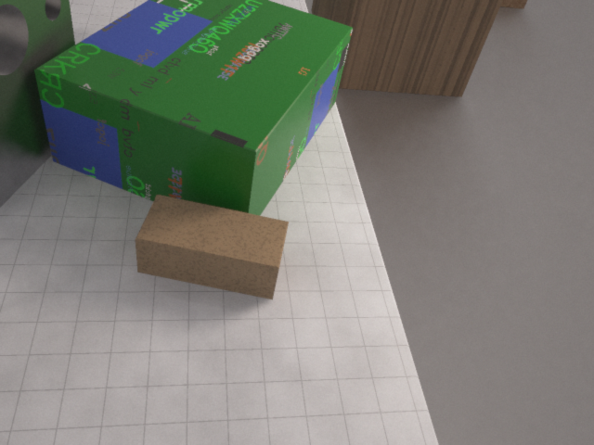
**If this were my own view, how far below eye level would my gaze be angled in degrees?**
44 deg

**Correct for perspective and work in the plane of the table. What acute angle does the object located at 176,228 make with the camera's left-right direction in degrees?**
8 deg

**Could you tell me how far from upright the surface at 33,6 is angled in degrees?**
0 deg

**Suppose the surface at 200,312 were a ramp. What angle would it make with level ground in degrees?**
0 deg

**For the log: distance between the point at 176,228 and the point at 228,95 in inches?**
3.7 inches

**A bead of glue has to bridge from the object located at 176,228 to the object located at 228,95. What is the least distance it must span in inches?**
0.2 inches

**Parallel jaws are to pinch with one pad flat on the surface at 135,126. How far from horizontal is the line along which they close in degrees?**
0 deg

